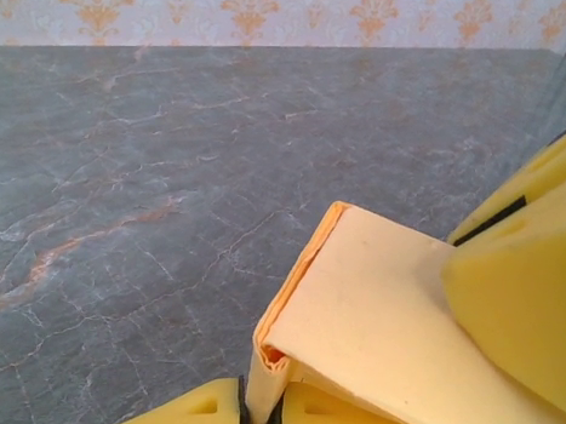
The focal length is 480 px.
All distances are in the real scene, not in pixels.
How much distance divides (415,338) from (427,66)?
503mm

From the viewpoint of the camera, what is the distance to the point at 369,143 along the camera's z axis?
0.349m

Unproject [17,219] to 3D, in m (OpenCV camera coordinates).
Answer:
(-0.127, 0.004, 0.221)

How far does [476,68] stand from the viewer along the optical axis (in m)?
0.546

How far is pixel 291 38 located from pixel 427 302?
0.467 meters

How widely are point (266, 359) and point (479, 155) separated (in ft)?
1.102

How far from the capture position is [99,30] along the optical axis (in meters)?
0.420

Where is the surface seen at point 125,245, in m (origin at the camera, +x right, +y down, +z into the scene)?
(-0.074, 0.016, 0.220)

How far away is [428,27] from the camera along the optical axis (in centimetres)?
56.9

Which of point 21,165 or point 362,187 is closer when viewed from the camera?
point 21,165

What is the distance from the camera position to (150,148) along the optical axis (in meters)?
0.294

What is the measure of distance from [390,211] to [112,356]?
0.580 feet

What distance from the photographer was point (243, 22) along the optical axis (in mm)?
471

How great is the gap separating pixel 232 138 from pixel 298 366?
0.263 meters

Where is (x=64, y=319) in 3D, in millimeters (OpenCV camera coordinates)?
(-86, 42, 181)

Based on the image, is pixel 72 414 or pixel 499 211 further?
pixel 72 414

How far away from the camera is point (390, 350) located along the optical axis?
71 millimetres

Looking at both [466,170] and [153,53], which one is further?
[153,53]

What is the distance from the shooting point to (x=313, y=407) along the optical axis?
0.256ft

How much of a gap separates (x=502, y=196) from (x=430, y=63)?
47.7cm

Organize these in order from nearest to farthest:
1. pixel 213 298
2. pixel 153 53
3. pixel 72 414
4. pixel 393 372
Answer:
pixel 393 372 < pixel 72 414 < pixel 213 298 < pixel 153 53

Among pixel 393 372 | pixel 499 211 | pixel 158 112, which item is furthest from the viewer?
pixel 158 112

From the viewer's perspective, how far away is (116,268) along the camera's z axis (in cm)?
20.8
